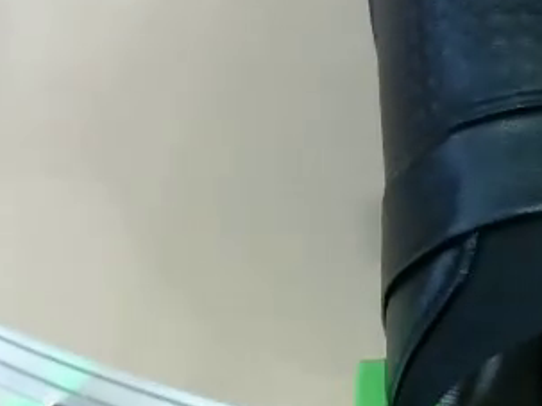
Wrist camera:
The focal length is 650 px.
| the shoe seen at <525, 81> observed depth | 4.5 inches |
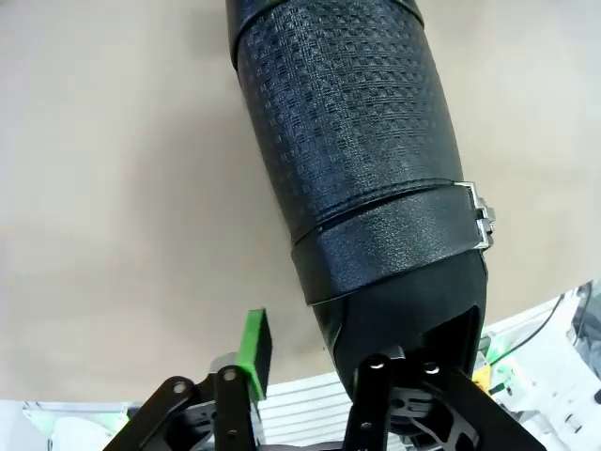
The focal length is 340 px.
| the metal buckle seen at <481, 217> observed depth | 4.3 inches |
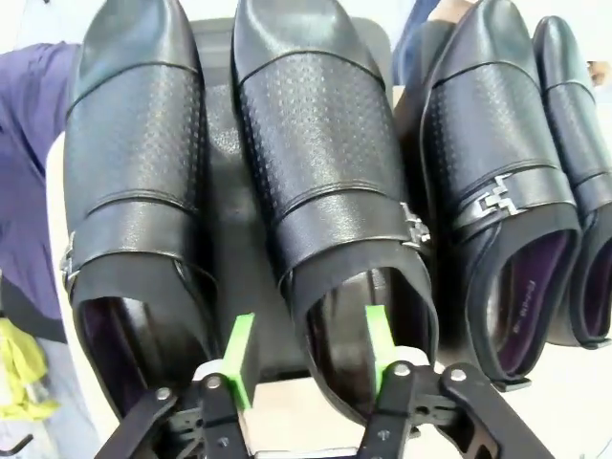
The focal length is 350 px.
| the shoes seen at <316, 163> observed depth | 7.0 inches |
